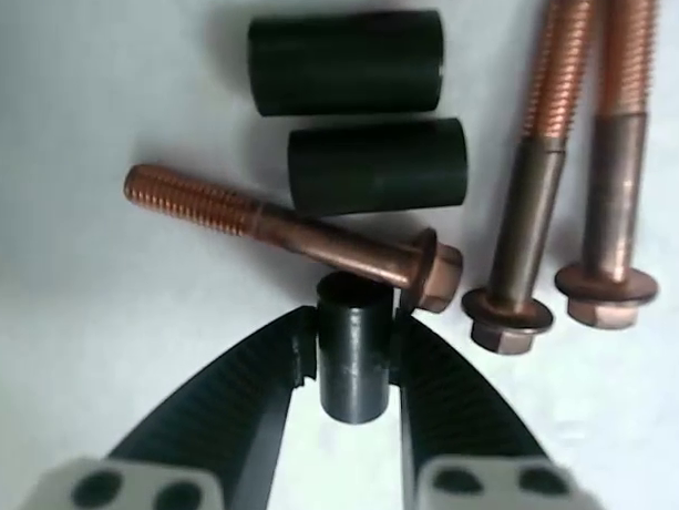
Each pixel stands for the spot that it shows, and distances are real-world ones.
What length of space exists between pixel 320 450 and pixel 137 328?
0.063 meters

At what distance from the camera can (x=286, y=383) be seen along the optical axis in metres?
0.109

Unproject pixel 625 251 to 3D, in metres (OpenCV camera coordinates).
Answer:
(0.060, -0.001, 0.104)

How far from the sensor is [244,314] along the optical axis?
13.0cm

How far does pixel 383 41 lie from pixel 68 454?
0.149m

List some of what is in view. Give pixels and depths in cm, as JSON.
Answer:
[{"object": "sleeve", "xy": [355, 375], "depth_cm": 11.5}]

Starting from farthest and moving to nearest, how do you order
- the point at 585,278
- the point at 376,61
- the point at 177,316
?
1. the point at 177,316
2. the point at 585,278
3. the point at 376,61

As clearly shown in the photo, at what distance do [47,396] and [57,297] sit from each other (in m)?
0.034

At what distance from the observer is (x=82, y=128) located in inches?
4.34

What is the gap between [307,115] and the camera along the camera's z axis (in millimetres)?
107

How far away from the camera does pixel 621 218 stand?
0.103 metres

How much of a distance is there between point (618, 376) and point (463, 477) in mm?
82

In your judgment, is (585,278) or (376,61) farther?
(585,278)

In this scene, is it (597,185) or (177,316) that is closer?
(597,185)

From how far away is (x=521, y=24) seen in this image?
98 millimetres

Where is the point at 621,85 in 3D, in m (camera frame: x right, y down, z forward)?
(0.054, -0.032, 0.094)

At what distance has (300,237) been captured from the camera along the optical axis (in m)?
0.109

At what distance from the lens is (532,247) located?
10.7 cm
